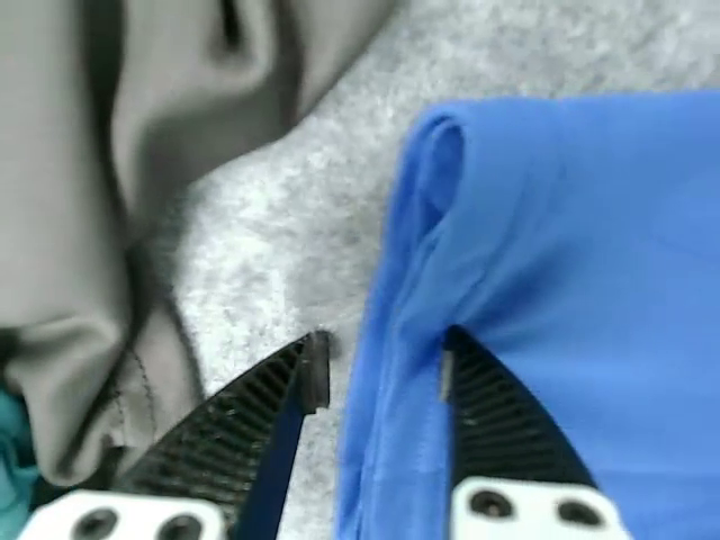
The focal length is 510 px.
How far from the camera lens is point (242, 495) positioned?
7.8cm

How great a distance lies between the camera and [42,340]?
0.106 metres

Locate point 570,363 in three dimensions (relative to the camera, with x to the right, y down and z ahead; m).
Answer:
(0.056, 0.025, 0.129)

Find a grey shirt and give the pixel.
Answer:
(169, 123)

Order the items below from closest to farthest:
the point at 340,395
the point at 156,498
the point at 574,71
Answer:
the point at 156,498 < the point at 574,71 < the point at 340,395

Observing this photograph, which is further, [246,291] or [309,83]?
[246,291]

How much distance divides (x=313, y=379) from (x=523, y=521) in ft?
0.189

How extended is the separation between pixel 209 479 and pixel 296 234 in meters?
0.052

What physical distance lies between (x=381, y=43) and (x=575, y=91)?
3.9cm

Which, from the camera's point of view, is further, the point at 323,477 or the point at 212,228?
the point at 323,477

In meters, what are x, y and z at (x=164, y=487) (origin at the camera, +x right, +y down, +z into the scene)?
(-0.028, 0.035, 0.080)

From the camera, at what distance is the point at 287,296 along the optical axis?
0.119 meters

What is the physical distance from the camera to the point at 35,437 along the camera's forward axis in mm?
111

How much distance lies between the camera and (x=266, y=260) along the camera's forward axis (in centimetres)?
11.4

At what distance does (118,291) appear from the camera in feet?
0.335

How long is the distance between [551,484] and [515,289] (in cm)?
5.0

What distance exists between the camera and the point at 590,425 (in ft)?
0.439

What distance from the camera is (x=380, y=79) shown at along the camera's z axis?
0.320 ft
